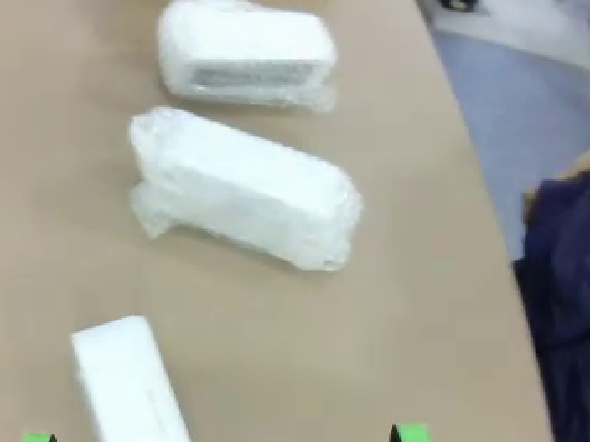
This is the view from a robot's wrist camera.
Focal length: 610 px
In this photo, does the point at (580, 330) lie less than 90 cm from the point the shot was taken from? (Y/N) Y
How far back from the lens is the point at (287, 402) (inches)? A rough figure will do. 17
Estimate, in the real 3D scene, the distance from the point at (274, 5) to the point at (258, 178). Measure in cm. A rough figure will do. 31
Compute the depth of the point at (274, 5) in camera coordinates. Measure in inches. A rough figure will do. 26
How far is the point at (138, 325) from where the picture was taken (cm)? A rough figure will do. 36
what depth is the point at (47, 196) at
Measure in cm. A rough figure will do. 46
